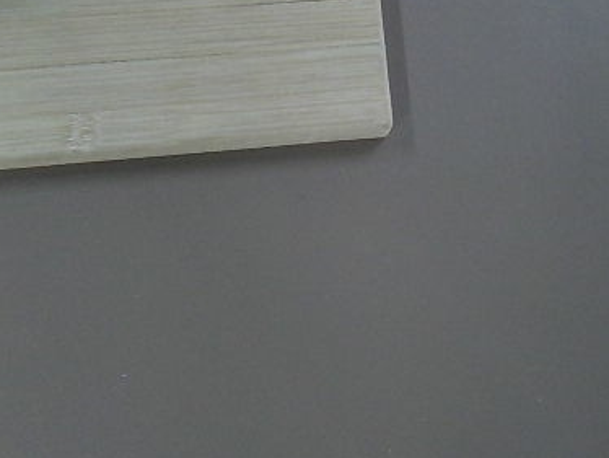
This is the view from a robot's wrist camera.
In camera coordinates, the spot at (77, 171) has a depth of 366 mm.
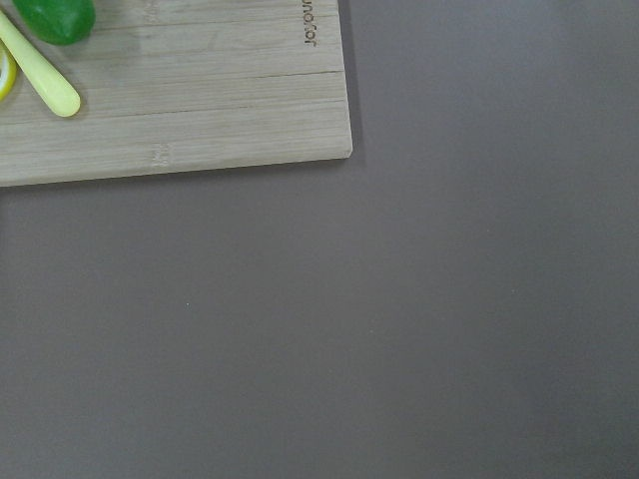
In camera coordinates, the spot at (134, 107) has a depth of 344 mm.
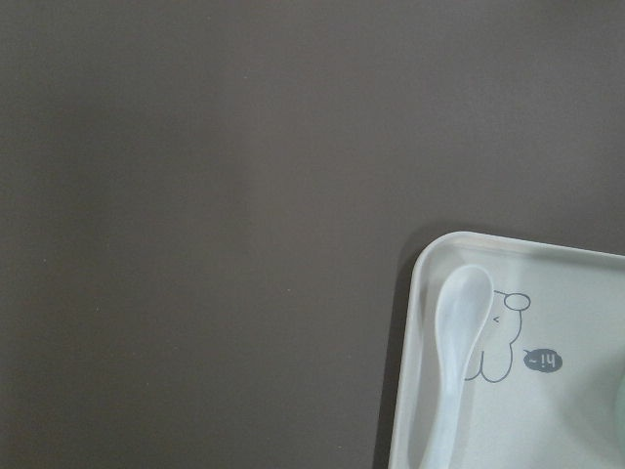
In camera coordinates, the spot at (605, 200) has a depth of 327 mm.
